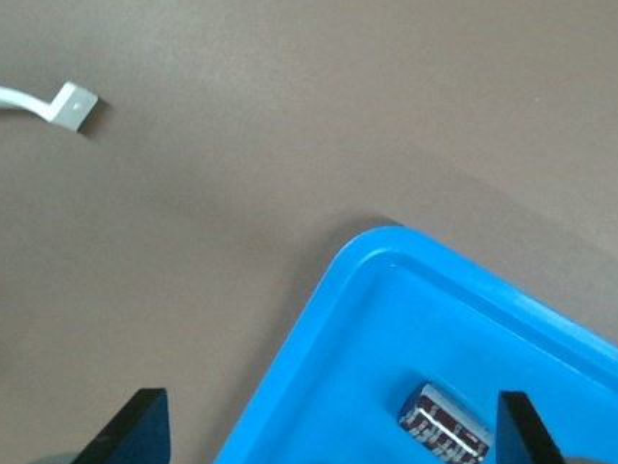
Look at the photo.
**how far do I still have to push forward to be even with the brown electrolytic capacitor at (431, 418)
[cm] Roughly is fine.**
13

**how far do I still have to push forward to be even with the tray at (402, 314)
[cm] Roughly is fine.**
16

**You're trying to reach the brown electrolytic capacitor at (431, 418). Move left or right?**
right

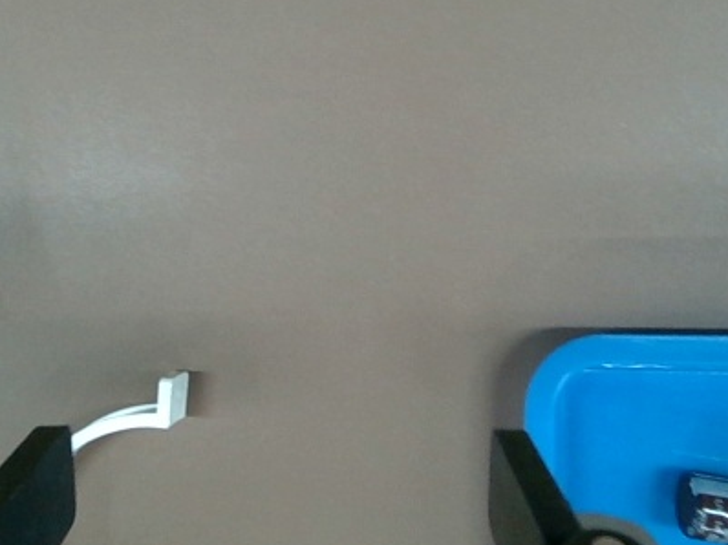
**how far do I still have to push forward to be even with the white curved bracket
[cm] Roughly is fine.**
20

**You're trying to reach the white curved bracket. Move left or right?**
left

